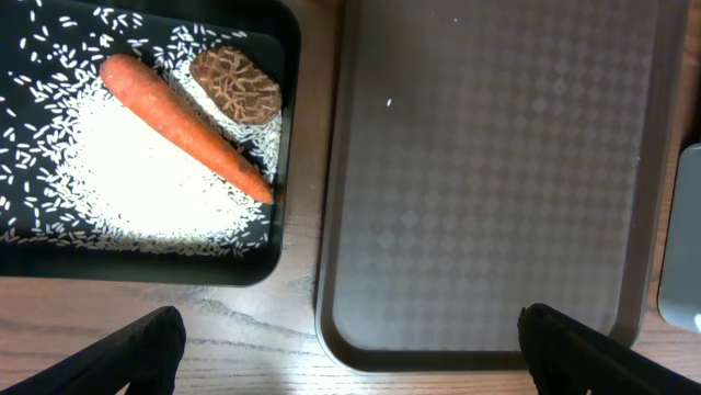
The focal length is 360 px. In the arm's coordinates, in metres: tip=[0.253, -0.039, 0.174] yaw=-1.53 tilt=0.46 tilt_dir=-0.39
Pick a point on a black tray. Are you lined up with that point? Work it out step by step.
Black tray: pixel (127, 268)
Spot straight below the gripper: (303, 231)
Offset right in the picture ≈ -0.123 m
Offset up in the picture ≈ -0.023 m
Picture right, in the arm's axes = (cos(yaw), sin(yaw)) = (cos(-1.53), sin(-1.53)) = (0.041, -0.999)
Picture up, in the arm's axes = (-sin(yaw), cos(yaw)) = (0.999, 0.041)
Move = offset right × picture right + offset up × picture up = -0.123 × (0.041, -0.999) + (-0.023) × (0.999, 0.041) = (-0.028, 0.122) m
Goal = tip + move = (0.253, -0.039) + (-0.028, 0.122) = (0.225, 0.083) m
Length of the move = √((-0.028)² + 0.122²) = 0.125 m
Lined up (within 0.02 m)? 0.125 ≥ 0.02, so no
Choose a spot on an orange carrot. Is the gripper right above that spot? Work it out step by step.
Orange carrot: pixel (137, 87)
Spot straight below the gripper: (303, 231)
Offset right in the picture ≈ -0.106 m
Offset up in the picture ≈ 0.096 m
Picture right, in the arm's axes = (cos(yaw), sin(yaw)) = (cos(-1.53), sin(-1.53)) = (0.041, -0.999)
Picture up, in the arm's axes = (-sin(yaw), cos(yaw)) = (0.999, 0.041)
Move = offset right × picture right + offset up × picture up = -0.106 × (0.041, -0.999) + 0.096 × (0.999, 0.041) = (0.092, 0.110) m
Goal = tip + move = (0.253, -0.039) + (0.092, 0.110) = (0.345, 0.071) m
Length of the move = √(0.092² + 0.110²) = 0.143 m
Lined up (within 0.02 m)? 0.143 ≥ 0.02, so no
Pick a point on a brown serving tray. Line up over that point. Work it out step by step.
Brown serving tray: pixel (507, 94)
Spot straight below the gripper: (303, 231)
Offset right in the picture ≈ 0.169 m
Offset up in the picture ≈ 0.112 m
Picture right, in the arm's axes = (cos(yaw), sin(yaw)) = (cos(-1.53), sin(-1.53)) = (0.041, -0.999)
Picture up, in the arm's axes = (-sin(yaw), cos(yaw)) = (0.999, 0.041)
Move = offset right × picture right + offset up × picture up = 0.169 × (0.041, -0.999) + 0.112 × (0.999, 0.041) = (0.119, -0.164) m
Goal = tip + move = (0.253, -0.039) + (0.119, -0.164) = (0.372, -0.203) m
Length of the move = √(0.119² + (-0.164)²) = 0.203 m
Lined up before the move (within 0.02 m)? 0.203 ≥ 0.02, so no
